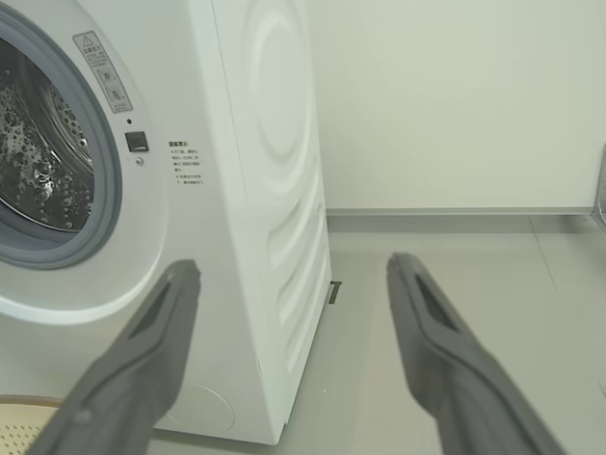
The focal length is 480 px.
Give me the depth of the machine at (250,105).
53.2 cm.
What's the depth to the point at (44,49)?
46.2 cm.
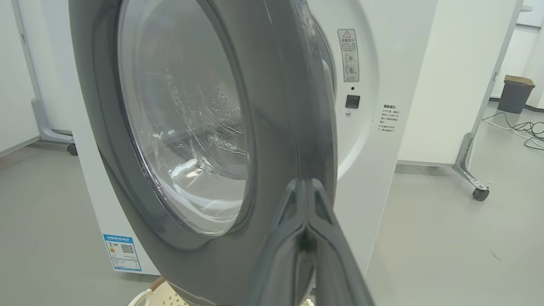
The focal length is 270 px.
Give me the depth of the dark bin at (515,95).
250.5 cm.
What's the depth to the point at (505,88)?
258.5 cm.
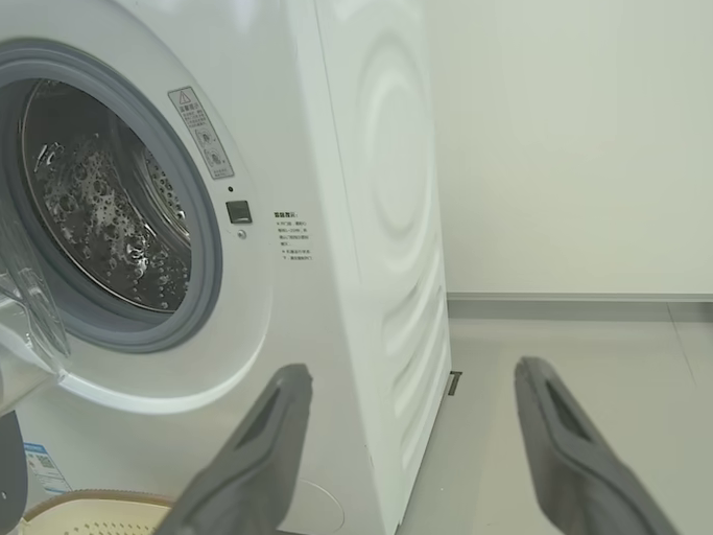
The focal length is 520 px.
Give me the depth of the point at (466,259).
112.5 cm.
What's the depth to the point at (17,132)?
58.5 cm.
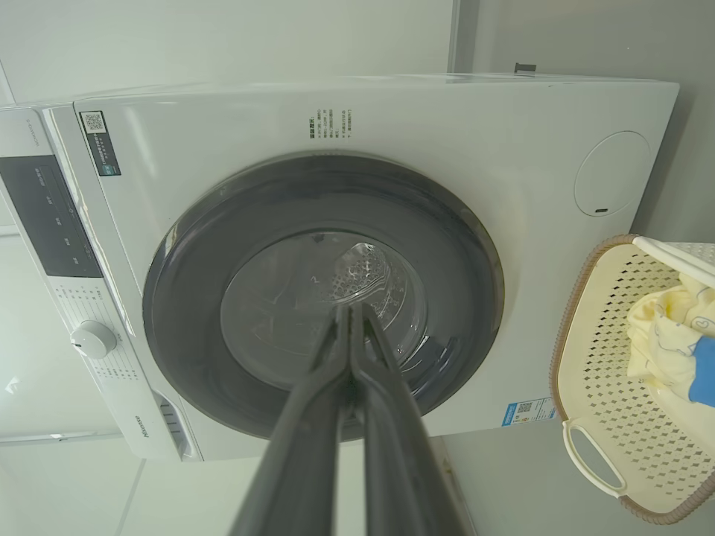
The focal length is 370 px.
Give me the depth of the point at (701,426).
45.0 cm.
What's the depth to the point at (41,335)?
106.2 cm.
